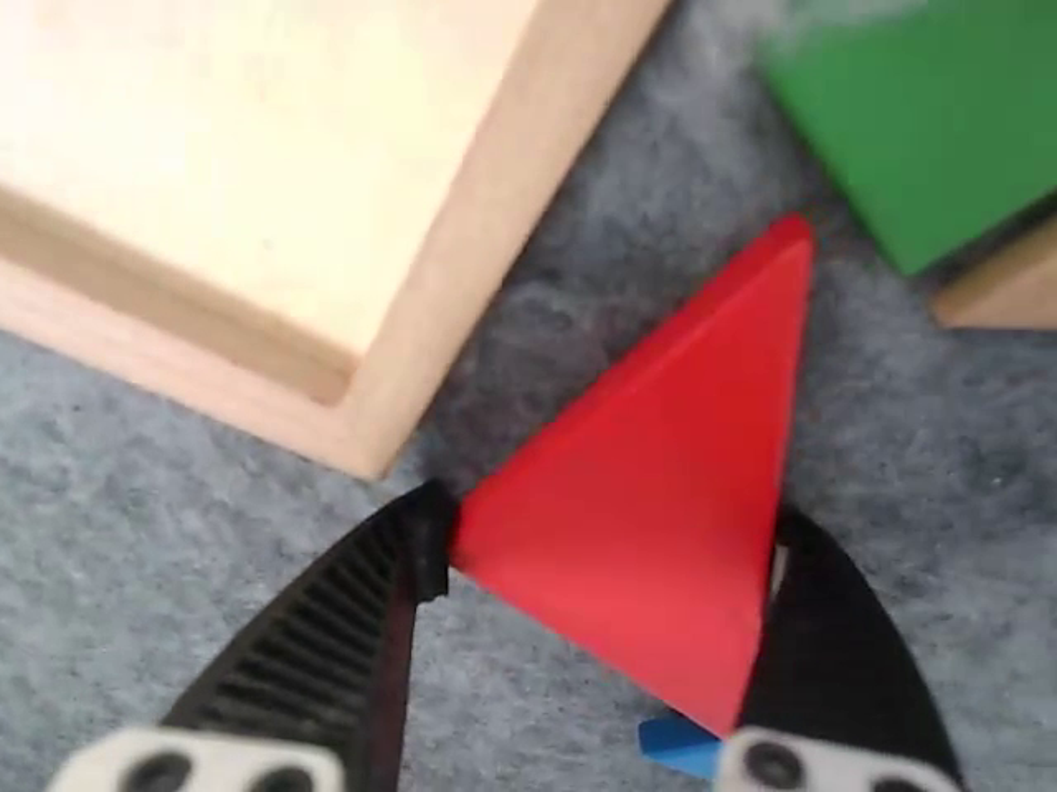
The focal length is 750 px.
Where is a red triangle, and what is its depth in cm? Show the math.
Position in the image: (621, 528)
Endpoints: (530, 442), (780, 480)
Apparent size = √((780 − 530)² + (480 − 442)²) = 253 px
Real size ≈ 3.3 cm
Distance from the camera = focal length × real size / apparent size = 750 × 3.3 / 253 = 9.8 cm
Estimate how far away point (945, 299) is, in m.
0.091
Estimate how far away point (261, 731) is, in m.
0.077
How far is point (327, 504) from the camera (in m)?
0.120
